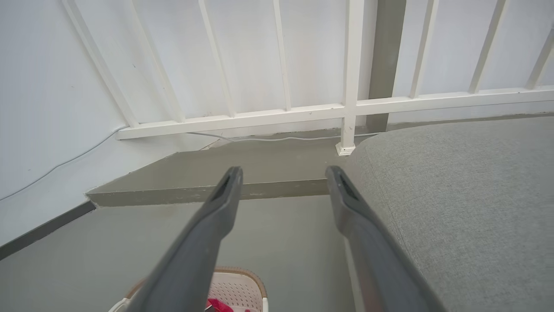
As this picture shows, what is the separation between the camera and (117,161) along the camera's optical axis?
2.721 ft

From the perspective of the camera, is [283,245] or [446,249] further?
[283,245]

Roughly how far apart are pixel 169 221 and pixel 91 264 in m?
0.247

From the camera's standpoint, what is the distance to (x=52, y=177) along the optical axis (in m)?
0.706

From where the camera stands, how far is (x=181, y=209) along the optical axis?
76.7 cm

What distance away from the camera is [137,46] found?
0.732 metres

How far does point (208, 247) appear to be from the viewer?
69mm

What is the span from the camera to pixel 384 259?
6.4 centimetres

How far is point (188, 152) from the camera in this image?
95.5 cm

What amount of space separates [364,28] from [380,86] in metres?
0.226

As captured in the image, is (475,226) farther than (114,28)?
No

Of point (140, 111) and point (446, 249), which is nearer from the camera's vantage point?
point (446, 249)

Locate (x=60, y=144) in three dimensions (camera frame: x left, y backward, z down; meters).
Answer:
(0.732, -0.688, -0.038)

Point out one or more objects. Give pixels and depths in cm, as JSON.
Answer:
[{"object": "basket", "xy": [236, 281], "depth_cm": 41.5}]

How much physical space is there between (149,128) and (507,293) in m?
0.916

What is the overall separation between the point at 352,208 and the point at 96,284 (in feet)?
2.609

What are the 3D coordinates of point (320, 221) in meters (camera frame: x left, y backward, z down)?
(-0.132, -0.636, 0.198)

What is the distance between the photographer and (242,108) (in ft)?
3.170
